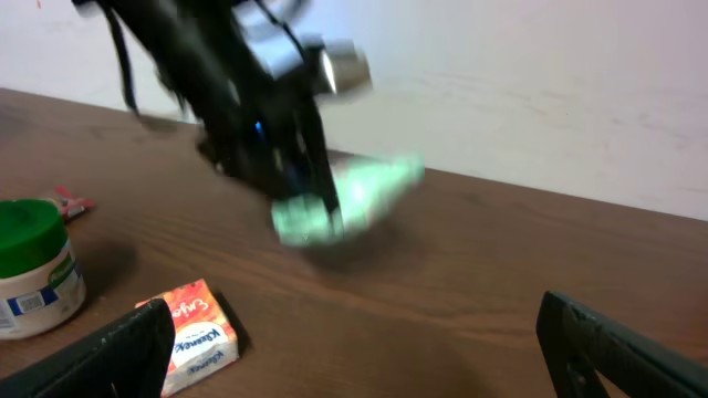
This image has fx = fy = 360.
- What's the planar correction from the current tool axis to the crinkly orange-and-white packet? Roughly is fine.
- Left: 10 centimeters and down: 12 centimeters
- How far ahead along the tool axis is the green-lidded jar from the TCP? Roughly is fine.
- About 12 centimeters
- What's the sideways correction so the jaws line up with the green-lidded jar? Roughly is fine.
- Left: 21 centimeters
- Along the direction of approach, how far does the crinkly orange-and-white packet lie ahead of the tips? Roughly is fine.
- About 10 centimeters
